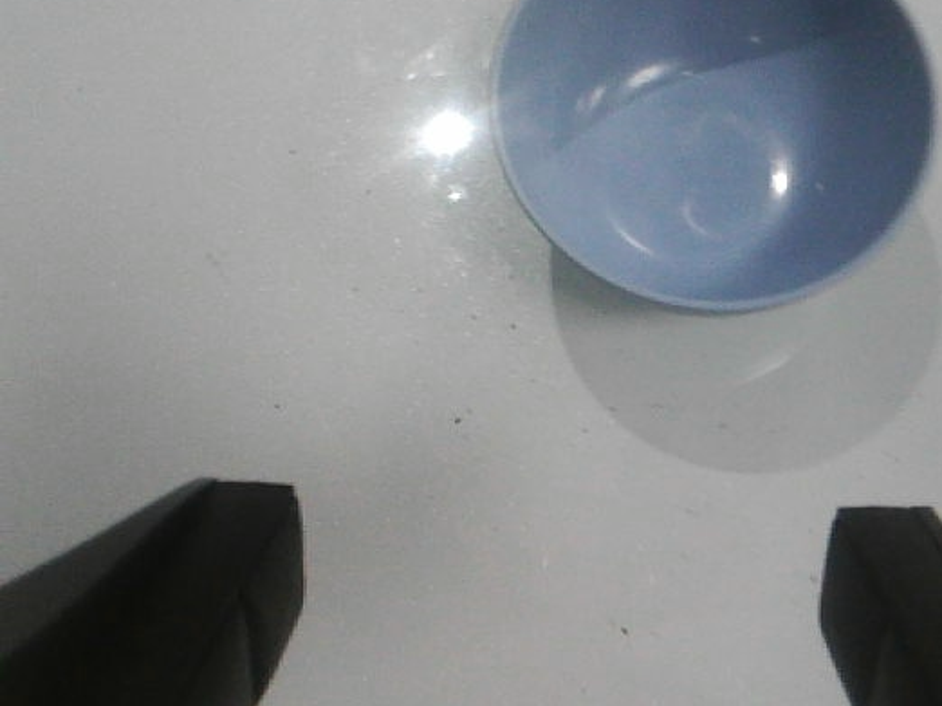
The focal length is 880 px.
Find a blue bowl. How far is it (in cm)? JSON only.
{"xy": [715, 121], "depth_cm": 32.5}
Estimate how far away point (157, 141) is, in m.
0.337
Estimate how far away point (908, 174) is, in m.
0.265
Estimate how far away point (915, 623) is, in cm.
8.5
